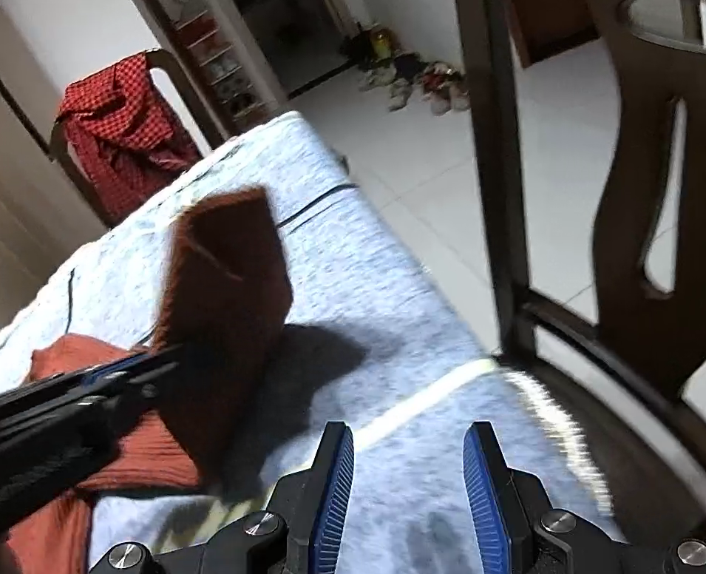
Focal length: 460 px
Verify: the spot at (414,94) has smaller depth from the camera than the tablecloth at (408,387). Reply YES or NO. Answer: NO.
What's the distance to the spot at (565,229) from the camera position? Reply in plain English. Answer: It's 47.4 in away.
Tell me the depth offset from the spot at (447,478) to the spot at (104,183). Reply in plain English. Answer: 33.0 in, approximately.
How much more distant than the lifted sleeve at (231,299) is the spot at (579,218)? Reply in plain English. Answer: My estimate is 41.1 in.
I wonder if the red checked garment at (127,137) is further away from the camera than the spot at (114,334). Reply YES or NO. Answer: YES.
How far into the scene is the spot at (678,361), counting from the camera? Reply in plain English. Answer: It's 10.9 in away.
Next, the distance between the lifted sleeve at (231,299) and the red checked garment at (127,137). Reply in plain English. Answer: Just about 37.6 in.
